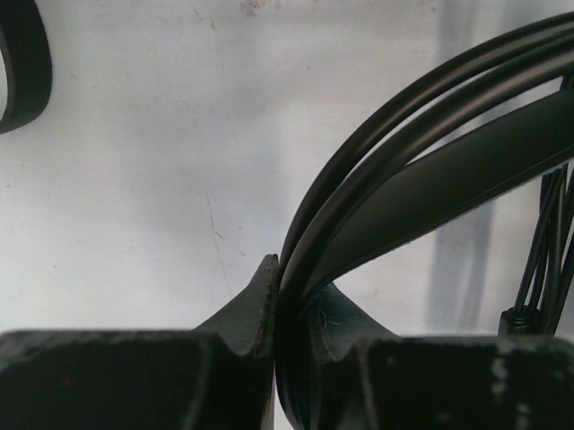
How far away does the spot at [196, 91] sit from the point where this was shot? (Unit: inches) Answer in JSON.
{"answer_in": 8.2}
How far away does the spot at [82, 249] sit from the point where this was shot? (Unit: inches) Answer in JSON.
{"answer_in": 12.3}
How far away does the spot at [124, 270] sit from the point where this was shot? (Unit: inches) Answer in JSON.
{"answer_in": 12.1}
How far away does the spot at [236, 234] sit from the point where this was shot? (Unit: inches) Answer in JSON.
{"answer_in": 9.7}
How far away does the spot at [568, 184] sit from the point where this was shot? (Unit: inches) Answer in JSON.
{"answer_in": 6.3}
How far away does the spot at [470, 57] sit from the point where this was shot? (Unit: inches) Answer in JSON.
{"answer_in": 3.2}
